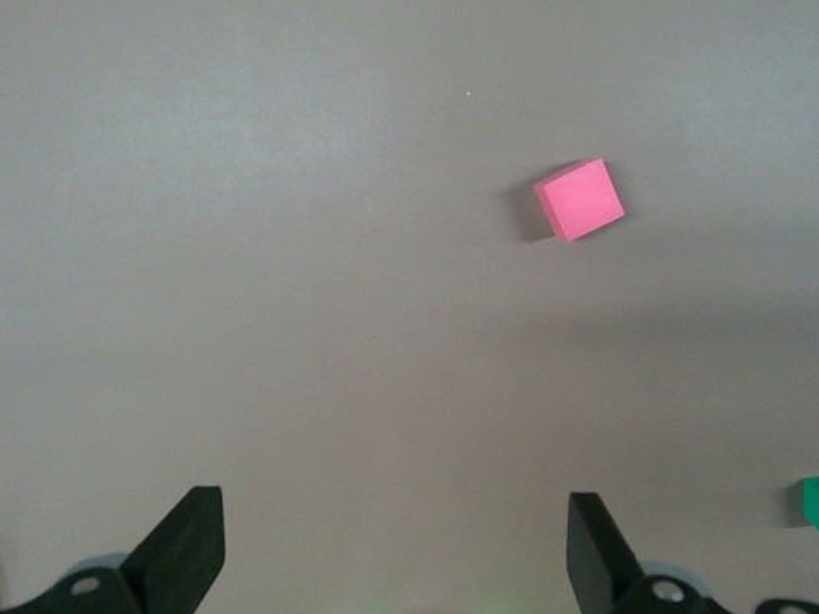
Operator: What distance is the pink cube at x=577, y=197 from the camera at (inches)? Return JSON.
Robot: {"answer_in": 21.6}
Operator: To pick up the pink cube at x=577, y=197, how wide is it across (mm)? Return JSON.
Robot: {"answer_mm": 65}
